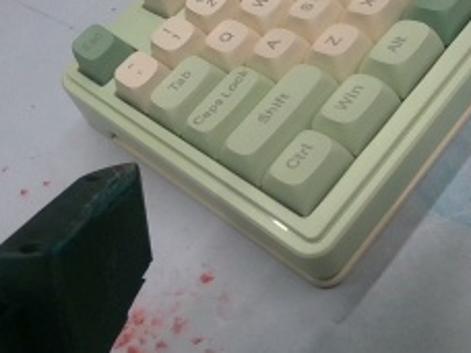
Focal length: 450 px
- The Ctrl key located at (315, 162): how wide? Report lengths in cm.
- 2.2 cm
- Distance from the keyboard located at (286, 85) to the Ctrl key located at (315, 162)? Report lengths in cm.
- 3.1 cm
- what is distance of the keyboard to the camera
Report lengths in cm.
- 13.9 cm
